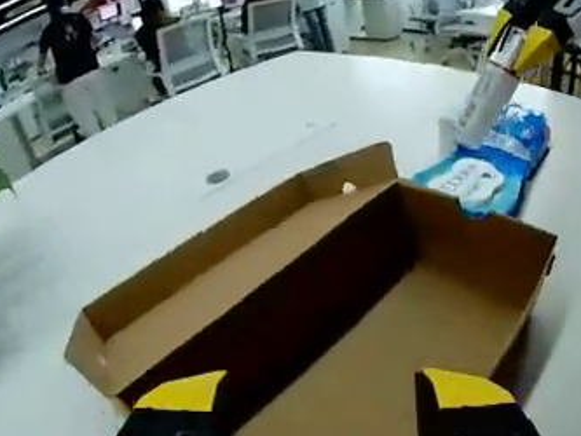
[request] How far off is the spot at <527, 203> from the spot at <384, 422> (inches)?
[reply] approx. 12.6in
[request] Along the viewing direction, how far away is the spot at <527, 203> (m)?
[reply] approx. 0.387m
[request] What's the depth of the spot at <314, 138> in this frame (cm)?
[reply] approx. 61.9cm
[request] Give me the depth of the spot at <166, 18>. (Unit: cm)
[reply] approx. 241.5cm
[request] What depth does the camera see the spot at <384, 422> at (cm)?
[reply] approx. 23.0cm
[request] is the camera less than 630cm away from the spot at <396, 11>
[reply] yep
